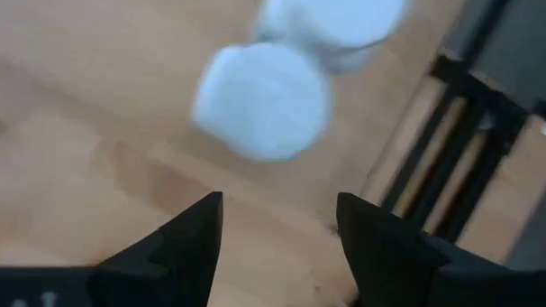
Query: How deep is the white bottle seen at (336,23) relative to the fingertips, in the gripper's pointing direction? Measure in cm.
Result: 1.2
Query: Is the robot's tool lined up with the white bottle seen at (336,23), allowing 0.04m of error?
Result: no
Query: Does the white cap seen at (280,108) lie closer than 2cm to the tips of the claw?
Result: no
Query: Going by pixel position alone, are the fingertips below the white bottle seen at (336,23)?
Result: yes
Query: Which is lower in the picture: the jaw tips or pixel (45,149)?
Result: the jaw tips
